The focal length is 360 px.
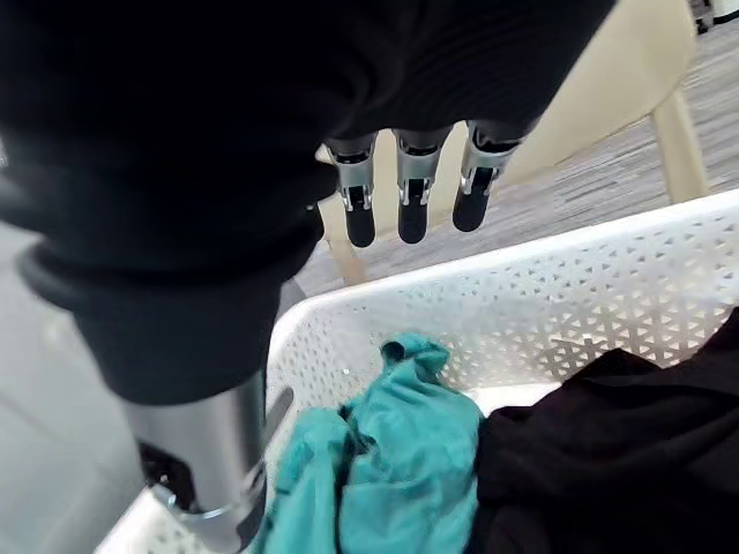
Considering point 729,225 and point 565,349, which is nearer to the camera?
point 729,225

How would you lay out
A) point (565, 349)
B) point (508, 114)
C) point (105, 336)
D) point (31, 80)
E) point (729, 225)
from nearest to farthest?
1. point (31, 80)
2. point (105, 336)
3. point (508, 114)
4. point (729, 225)
5. point (565, 349)

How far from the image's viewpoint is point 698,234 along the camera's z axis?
0.765 feet

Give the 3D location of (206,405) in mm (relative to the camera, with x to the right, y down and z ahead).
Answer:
(-29, 22, 73)

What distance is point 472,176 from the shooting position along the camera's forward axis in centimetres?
15.4

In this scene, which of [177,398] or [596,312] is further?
[596,312]

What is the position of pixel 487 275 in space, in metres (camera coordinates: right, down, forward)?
(0.112, -0.016, 0.301)

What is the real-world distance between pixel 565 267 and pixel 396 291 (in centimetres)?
13.6

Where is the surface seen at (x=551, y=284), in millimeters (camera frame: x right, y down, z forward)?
(155, -8, 285)

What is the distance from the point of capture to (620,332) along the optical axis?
0.930 feet

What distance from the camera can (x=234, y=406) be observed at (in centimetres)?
7.6

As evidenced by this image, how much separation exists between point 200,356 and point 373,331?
312mm

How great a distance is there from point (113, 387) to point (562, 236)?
0.292 meters

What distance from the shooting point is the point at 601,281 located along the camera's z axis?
0.889ft

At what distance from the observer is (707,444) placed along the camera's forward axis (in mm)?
172

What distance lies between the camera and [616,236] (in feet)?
0.829

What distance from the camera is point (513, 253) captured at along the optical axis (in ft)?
0.943

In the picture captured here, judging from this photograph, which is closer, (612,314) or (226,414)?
(226,414)

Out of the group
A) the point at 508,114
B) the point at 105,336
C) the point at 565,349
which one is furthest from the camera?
the point at 565,349

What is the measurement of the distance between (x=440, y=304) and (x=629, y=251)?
142 millimetres

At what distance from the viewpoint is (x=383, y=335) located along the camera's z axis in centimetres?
37.1

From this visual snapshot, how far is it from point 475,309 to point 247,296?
0.944ft
